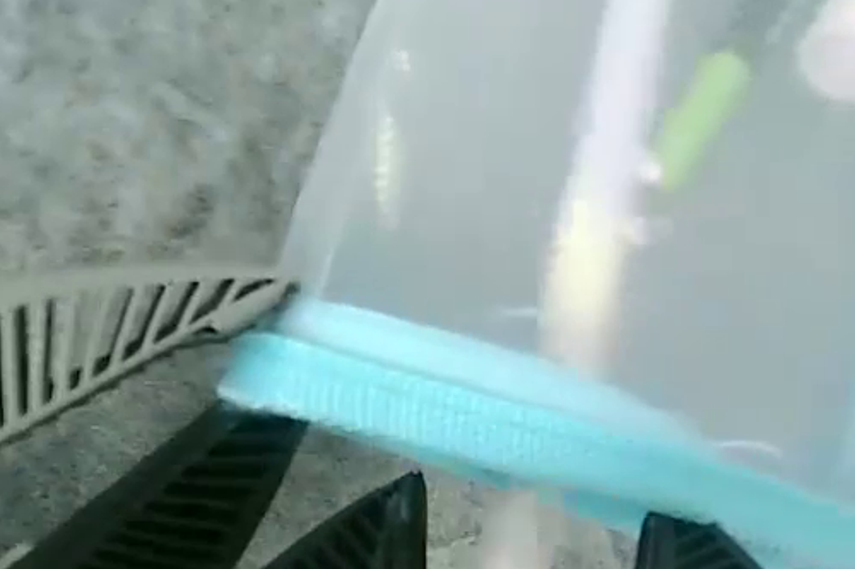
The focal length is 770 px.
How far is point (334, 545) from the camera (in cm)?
10.6
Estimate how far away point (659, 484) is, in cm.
12.2
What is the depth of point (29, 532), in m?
0.224
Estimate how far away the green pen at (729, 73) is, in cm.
17.8
